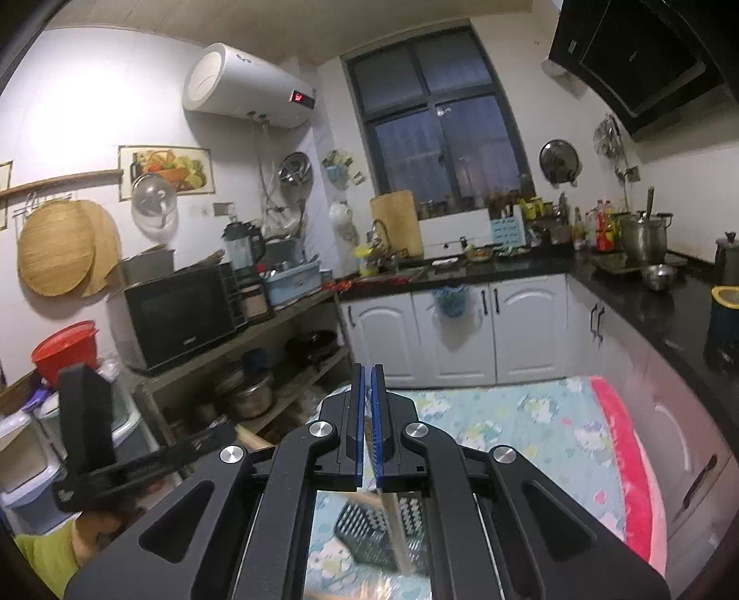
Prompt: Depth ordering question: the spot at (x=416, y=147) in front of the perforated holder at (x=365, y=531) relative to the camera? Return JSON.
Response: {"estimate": false}

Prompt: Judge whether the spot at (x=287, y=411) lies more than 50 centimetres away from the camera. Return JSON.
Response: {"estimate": true}

